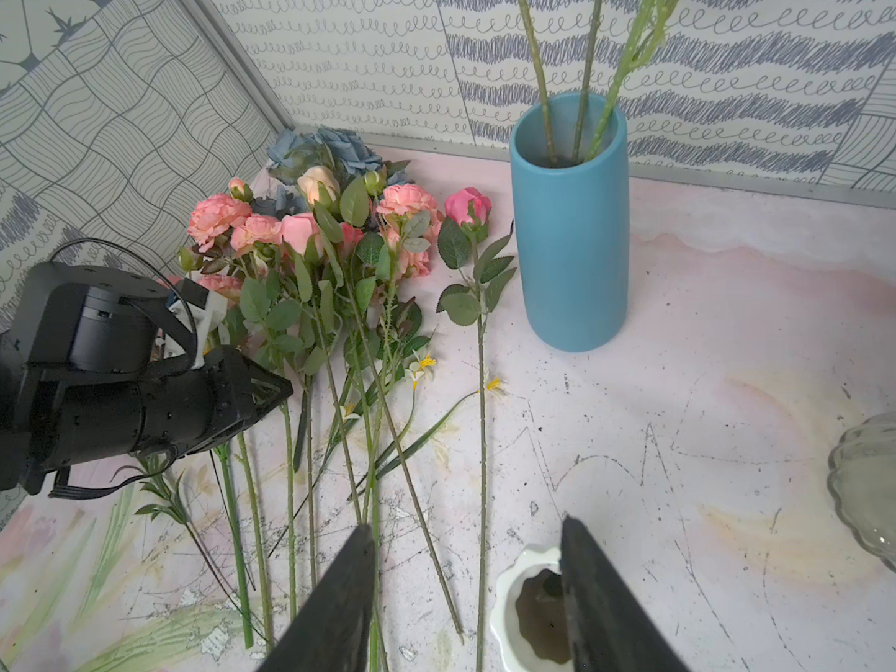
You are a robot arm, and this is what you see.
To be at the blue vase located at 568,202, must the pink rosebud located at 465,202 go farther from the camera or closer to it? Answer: closer
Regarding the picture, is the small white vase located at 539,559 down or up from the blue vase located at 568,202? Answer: down
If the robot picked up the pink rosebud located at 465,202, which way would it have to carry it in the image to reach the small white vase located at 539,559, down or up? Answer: down
